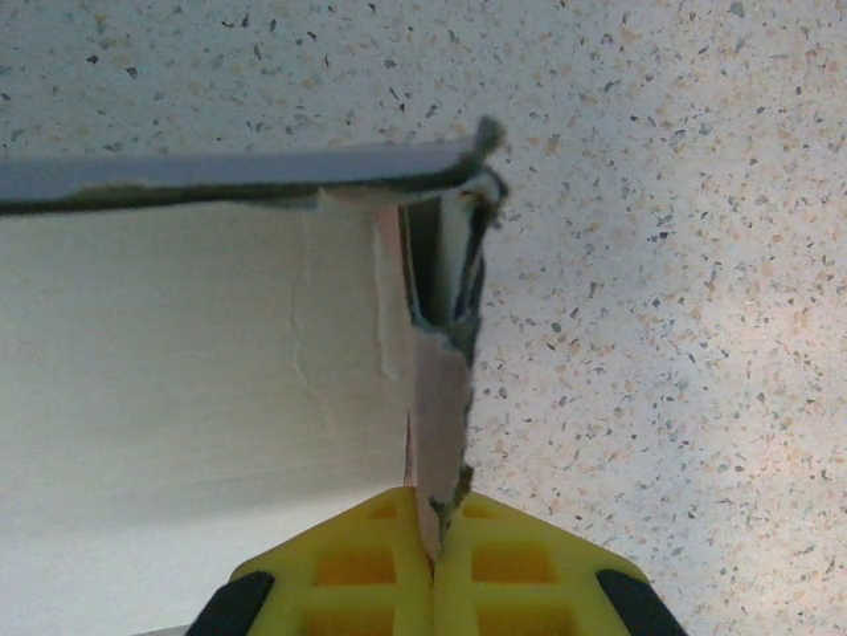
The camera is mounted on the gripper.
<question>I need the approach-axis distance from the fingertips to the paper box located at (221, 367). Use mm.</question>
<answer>44 mm.</answer>
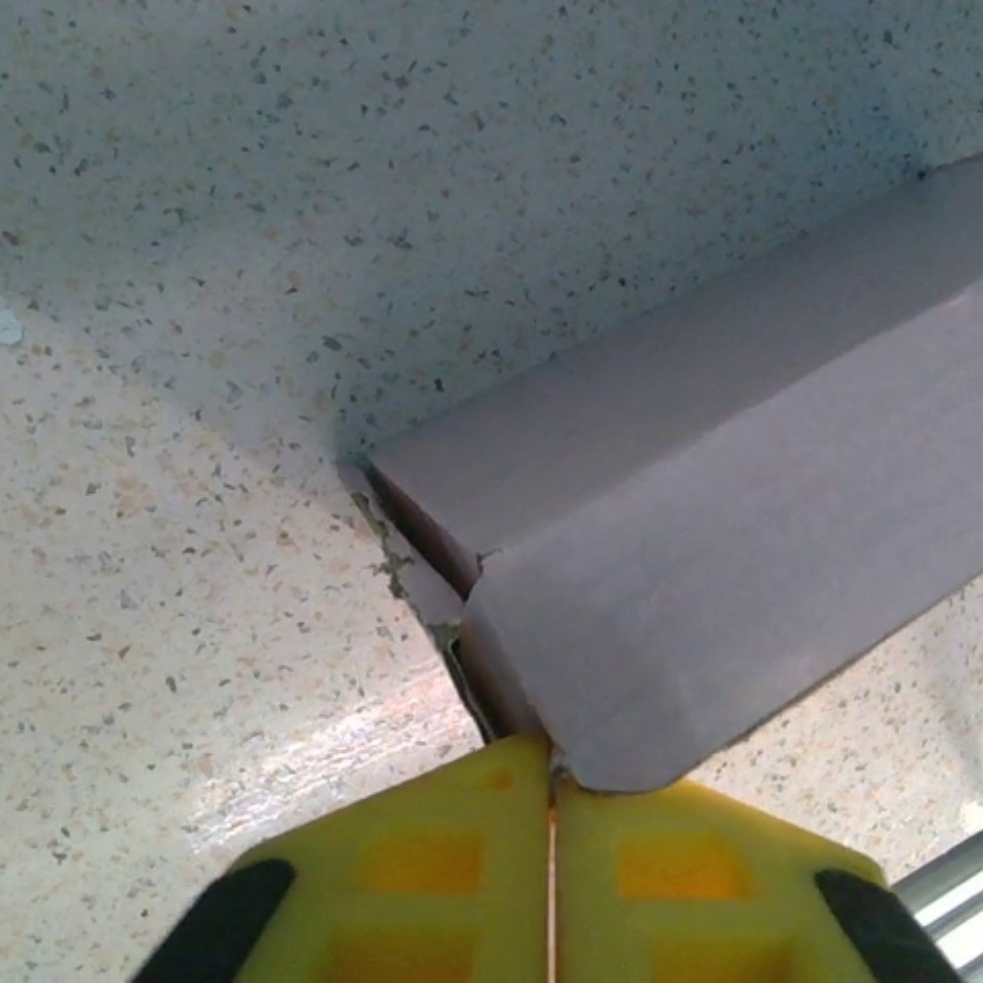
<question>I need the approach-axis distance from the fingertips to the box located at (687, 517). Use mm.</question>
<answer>15 mm.</answer>
